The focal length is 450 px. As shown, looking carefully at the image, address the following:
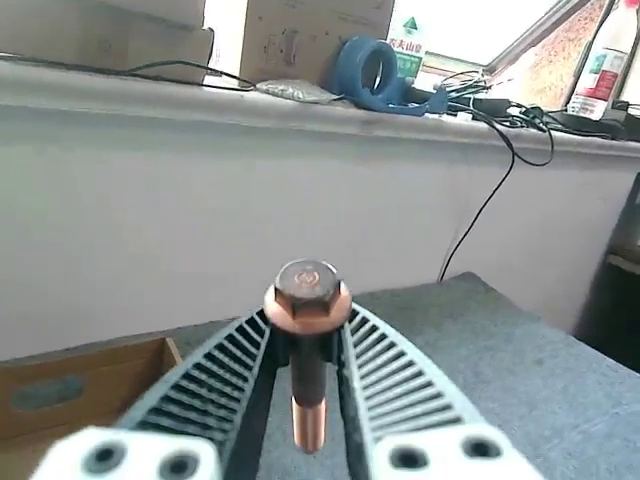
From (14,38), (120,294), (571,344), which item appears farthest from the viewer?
(571,344)

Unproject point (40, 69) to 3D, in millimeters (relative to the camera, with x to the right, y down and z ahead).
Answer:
(-200, -122, 334)

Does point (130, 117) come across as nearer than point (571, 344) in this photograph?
Yes

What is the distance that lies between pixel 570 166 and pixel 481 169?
247 millimetres

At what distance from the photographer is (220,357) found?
99 millimetres

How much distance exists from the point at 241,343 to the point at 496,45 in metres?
1.104

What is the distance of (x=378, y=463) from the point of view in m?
0.072

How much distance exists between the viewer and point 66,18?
1.155ft

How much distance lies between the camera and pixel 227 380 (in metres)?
0.093

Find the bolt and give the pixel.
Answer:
[308,345]

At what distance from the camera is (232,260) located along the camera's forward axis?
533 mm

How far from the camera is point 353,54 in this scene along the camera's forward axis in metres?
0.523

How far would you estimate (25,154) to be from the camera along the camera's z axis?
14.57 inches

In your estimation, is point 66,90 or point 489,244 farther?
point 489,244

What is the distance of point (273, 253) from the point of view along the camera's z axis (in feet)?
1.843

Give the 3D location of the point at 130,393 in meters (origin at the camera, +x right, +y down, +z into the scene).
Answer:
(-0.156, 0.135, 0.389)

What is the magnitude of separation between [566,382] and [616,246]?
0.676m

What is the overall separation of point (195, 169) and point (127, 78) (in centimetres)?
11.0
